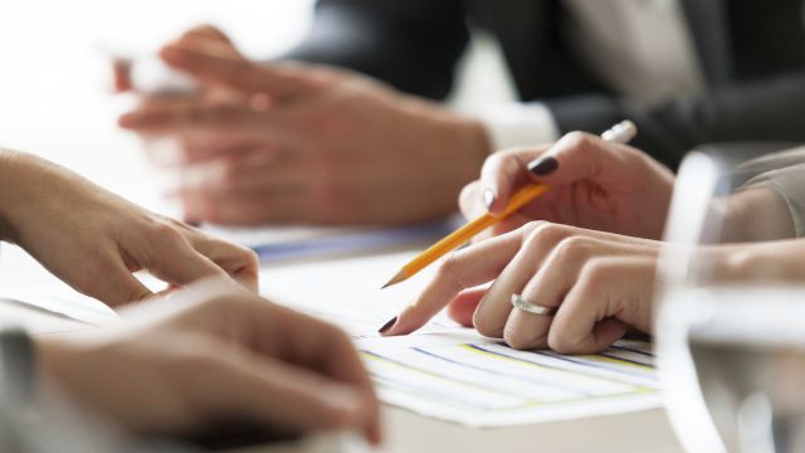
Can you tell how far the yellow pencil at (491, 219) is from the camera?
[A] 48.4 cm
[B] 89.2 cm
B
